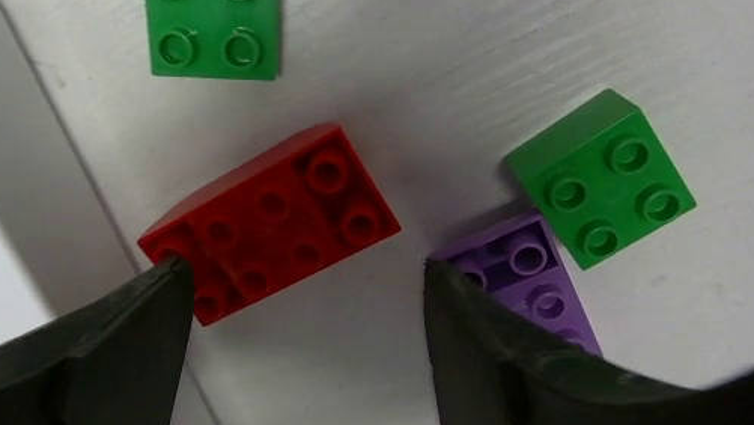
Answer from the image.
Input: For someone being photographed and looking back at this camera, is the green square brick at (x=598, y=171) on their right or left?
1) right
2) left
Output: 2)
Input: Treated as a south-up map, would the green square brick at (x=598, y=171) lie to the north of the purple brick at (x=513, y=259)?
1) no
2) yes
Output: 1)
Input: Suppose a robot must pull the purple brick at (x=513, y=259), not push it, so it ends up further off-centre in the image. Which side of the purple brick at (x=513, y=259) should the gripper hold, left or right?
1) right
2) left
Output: 1)
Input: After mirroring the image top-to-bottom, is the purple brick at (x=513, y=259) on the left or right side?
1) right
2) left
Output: 1)
